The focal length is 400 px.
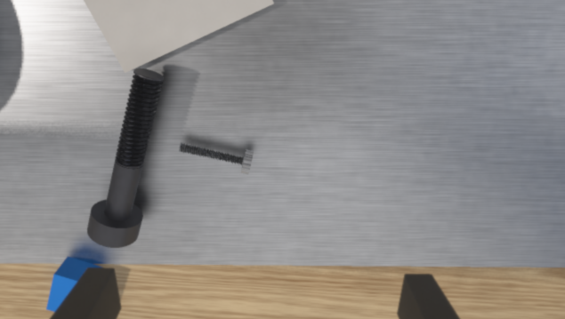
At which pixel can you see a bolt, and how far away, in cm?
(220,155), 23.1 cm

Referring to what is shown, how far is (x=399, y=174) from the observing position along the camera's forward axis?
0.25 meters

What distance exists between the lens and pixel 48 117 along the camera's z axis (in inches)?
9.01

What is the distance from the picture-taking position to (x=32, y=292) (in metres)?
0.28

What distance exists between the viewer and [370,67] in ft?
0.73

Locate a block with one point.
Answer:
(66, 280)

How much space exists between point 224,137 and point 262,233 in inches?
2.80

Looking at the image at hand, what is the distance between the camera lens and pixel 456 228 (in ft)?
0.87

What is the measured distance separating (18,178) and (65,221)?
0.130 ft

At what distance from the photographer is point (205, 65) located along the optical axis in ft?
0.72

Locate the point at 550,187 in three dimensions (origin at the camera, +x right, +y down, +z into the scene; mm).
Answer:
(166, 17, 254)

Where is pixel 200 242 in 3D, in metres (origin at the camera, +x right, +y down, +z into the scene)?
(-0.055, 0.056, 0.265)

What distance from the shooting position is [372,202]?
0.839 ft

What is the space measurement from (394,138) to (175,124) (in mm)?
130

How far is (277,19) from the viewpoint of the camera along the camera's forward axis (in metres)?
0.21
